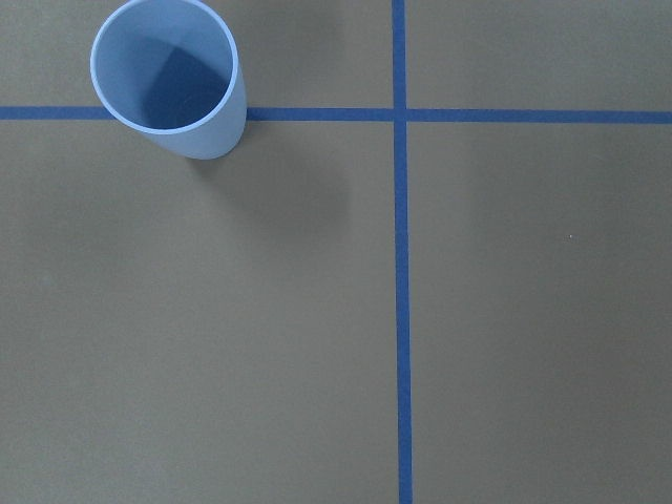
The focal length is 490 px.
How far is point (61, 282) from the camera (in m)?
0.359
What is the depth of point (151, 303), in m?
0.361
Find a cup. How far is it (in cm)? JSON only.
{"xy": [166, 76], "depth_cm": 33.6}
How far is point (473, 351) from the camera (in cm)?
36.8
